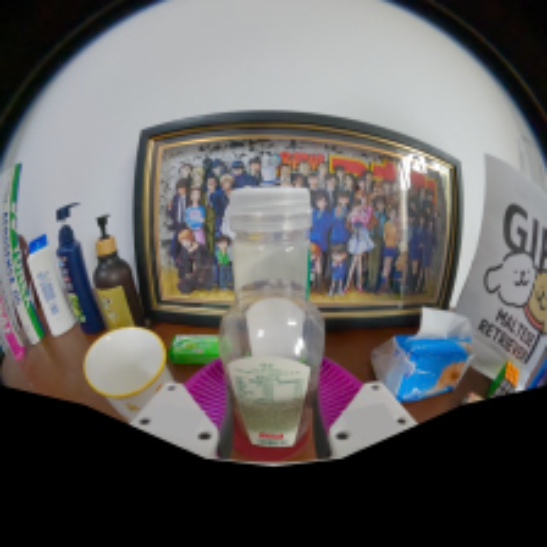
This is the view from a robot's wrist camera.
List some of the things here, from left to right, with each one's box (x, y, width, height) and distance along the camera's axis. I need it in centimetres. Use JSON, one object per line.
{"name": "white yellow cup", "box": [83, 327, 90, 93], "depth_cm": 18.1}
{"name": "brown pump bottle", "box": [93, 215, 51, 115], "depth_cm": 24.5}
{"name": "framed anime picture", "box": [134, 112, 328, 215], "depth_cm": 30.0}
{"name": "green packet", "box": [168, 335, 52, 29], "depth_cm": 26.8}
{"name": "blue tissue pack", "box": [393, 335, 78, 68], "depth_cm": 19.1}

